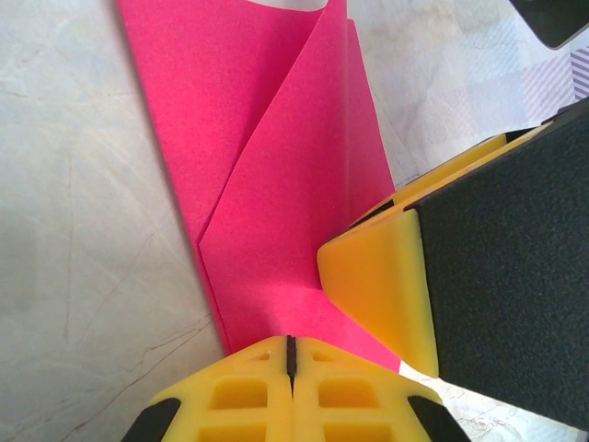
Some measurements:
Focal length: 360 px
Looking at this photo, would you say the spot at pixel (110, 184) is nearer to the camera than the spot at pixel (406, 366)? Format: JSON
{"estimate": true}
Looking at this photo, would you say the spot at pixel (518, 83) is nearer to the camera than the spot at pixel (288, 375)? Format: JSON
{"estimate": false}
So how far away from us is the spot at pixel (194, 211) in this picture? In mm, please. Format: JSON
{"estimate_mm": 86}
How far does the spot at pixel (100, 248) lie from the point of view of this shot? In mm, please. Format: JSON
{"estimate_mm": 72}
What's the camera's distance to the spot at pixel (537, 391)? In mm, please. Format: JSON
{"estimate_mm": 65}
